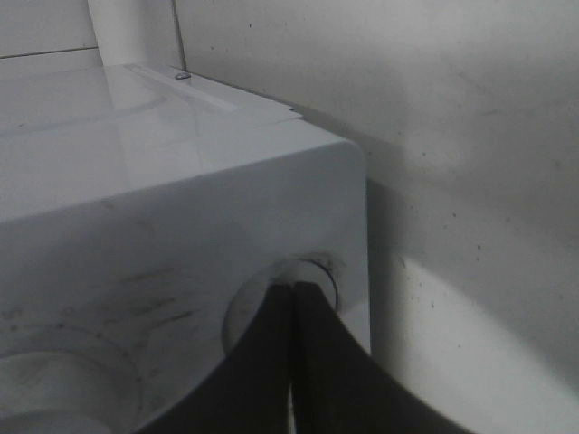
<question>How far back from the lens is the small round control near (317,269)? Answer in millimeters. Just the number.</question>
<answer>124</answer>
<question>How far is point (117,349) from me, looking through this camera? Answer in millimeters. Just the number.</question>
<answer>104</answer>
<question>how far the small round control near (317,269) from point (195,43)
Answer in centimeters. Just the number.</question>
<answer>22.6</answer>
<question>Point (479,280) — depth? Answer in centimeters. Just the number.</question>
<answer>11.9</answer>
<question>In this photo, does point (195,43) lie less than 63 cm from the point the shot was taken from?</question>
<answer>yes</answer>
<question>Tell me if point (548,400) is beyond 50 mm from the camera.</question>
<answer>yes</answer>
